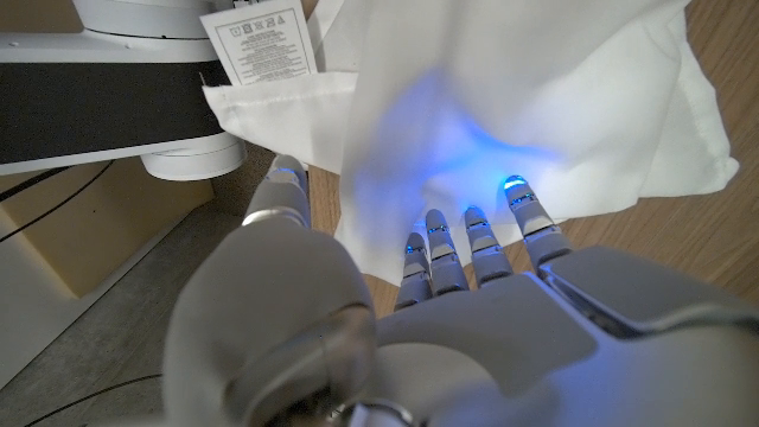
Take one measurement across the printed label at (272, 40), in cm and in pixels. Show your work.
Actual size ~ 5.0 cm
Edges: (217, 54), (308, 32)
Apparent size = sqrt((308 - 217)**2 + (54 - 32)**2) = 94 px
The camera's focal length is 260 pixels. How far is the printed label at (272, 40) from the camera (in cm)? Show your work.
Depth = focal length * actual size / apparent size = 260 * 5.0 / 94 = 13.8 cm
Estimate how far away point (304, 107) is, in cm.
17.2
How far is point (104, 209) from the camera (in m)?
0.832
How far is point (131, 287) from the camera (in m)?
0.945
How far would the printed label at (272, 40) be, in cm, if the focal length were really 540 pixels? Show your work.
Depth = focal length * actual size / apparent size = 540 * 5.0 / 94 = 28.7 cm
